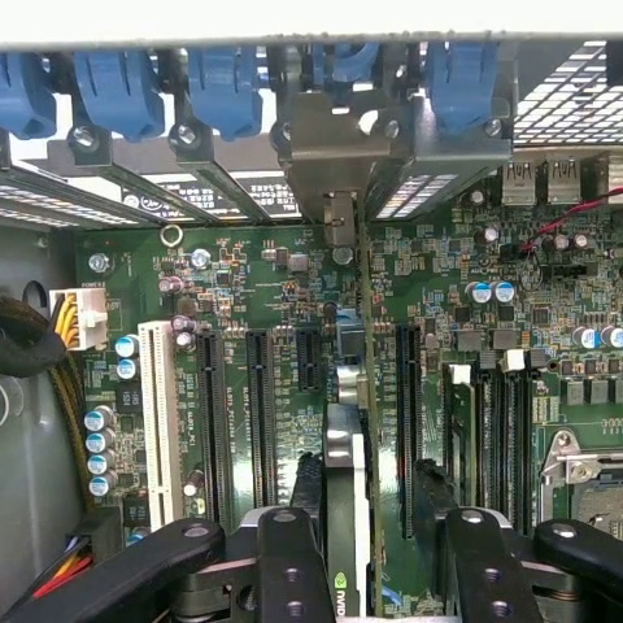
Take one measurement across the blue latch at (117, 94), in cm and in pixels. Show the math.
True size ≈ 1.2 cm
Opposite edges: (83, 101), (153, 87)
Size in the image = sqrt((153 - 83)^2 + (101 - 87)^2) = 71 px
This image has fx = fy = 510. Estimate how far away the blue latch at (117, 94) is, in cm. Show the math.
Distance = focal length * true size / size in the image = 510 * 1.2 / 71 = 8.6 cm
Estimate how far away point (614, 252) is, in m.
0.21
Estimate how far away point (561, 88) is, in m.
0.12
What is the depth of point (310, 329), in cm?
21.0
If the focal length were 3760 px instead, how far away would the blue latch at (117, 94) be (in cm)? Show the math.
Distance = focal length * true size / size in the image = 3760 * 1.2 / 71 = 63.5 cm
